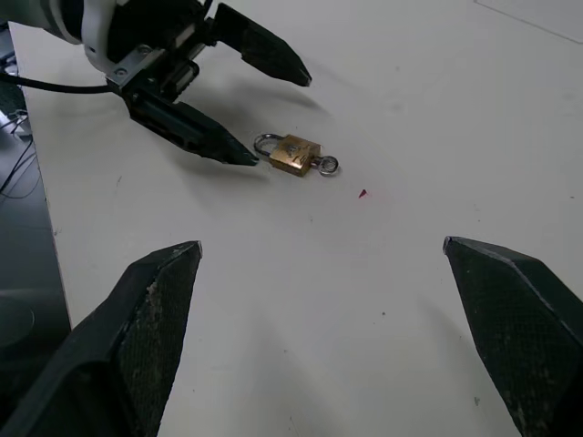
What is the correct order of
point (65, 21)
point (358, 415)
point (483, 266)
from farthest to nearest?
point (65, 21) → point (358, 415) → point (483, 266)

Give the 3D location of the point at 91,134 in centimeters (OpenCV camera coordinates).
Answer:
(-13.4, -5.7, 24.1)

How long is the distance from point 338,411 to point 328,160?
135 millimetres

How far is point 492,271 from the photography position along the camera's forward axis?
0.080 m

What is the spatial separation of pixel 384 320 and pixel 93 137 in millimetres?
217

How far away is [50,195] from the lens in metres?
0.215

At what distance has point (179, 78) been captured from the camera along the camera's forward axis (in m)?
0.210

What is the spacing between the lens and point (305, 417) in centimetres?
13.6

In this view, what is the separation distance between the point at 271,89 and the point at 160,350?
0.728ft

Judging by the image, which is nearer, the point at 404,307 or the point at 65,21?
the point at 404,307

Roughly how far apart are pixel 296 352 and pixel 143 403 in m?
0.094

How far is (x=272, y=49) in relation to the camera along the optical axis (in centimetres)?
22.5

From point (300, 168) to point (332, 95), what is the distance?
78 millimetres

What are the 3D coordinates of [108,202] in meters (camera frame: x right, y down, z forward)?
(-0.105, -0.009, 0.208)

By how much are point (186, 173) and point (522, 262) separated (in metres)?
0.182

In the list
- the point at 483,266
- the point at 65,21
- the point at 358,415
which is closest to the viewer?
the point at 483,266

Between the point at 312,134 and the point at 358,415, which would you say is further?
the point at 312,134

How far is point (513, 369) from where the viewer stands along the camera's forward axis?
0.071m

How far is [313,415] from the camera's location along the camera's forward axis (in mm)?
136

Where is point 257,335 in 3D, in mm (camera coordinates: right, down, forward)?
(-14, 51, 156)

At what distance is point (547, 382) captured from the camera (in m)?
0.062

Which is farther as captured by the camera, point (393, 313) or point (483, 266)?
point (393, 313)

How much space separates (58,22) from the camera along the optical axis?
0.199 meters
